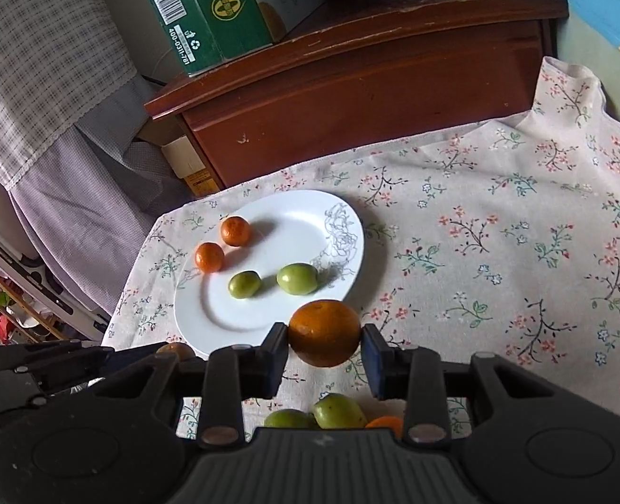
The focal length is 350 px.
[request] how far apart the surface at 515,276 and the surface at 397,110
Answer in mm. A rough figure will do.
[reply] 230 millimeters
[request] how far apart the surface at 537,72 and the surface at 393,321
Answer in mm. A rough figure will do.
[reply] 326 millimeters
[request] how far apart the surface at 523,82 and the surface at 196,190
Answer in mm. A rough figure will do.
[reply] 584 millimeters
